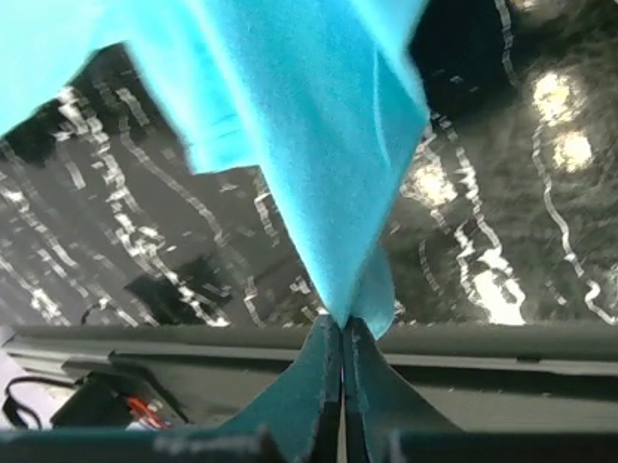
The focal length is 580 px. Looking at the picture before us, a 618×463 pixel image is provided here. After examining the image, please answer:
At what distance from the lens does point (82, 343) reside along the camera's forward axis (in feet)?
2.007

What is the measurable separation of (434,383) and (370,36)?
0.632 ft

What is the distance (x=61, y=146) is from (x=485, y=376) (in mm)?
266

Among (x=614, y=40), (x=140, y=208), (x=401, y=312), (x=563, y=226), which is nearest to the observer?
(x=614, y=40)

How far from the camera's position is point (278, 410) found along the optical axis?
0.283 feet

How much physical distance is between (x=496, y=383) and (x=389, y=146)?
0.160 meters

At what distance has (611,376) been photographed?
8.92 inches

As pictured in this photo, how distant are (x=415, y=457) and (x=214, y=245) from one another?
296 mm

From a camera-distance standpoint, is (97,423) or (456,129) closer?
(456,129)

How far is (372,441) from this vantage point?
0.231 feet

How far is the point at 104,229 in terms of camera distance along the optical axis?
1.273 ft

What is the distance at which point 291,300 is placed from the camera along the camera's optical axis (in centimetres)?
31.5

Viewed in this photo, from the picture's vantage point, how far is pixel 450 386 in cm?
28.3

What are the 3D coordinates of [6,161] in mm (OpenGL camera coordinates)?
(-201, 47, -401)

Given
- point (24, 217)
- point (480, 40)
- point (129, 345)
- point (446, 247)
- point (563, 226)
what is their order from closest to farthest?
1. point (480, 40)
2. point (563, 226)
3. point (446, 247)
4. point (24, 217)
5. point (129, 345)

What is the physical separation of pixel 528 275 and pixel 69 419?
493mm

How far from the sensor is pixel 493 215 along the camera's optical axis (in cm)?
20.1

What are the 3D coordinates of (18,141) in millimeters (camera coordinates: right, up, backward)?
(-179, 55, -372)

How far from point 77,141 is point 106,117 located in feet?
0.136

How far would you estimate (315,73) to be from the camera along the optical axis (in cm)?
15.5

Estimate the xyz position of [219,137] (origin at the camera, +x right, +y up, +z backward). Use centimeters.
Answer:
(-3.5, 3.7, -23.4)

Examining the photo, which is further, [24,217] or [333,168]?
[24,217]

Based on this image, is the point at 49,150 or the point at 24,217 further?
the point at 24,217
